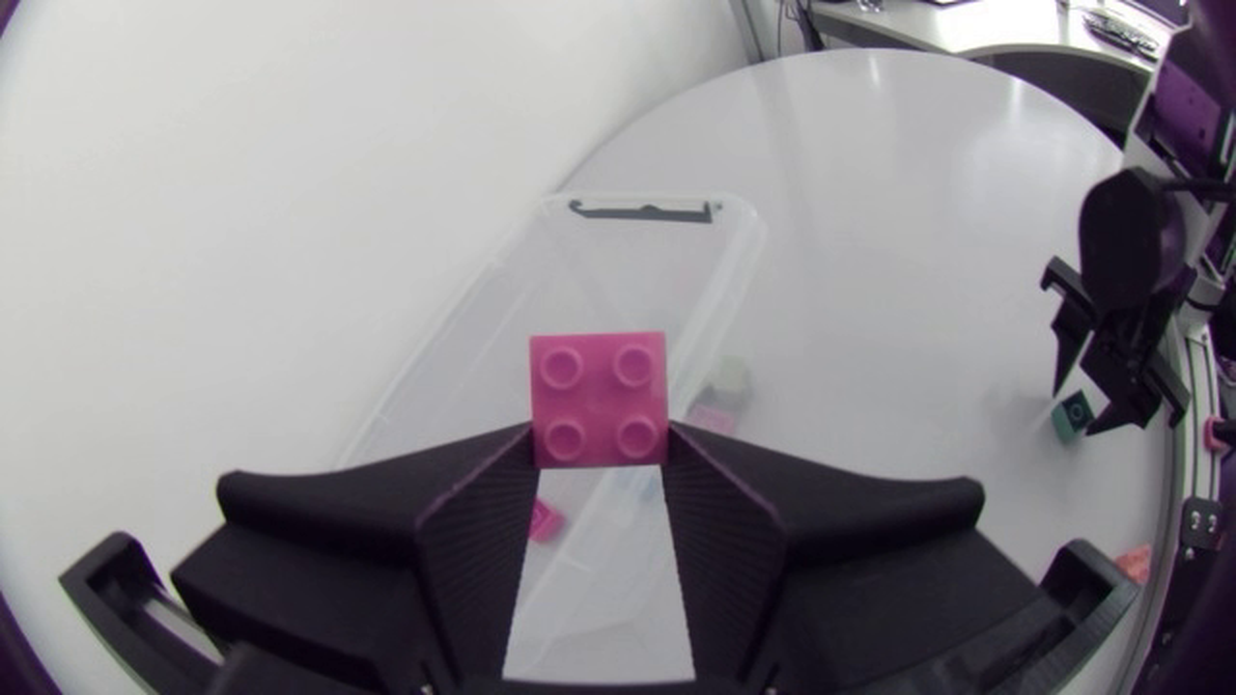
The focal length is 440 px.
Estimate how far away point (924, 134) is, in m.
0.442
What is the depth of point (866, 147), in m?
0.476
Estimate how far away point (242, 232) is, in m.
0.374
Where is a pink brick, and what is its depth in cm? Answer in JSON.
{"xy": [599, 373], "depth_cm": 9.7}
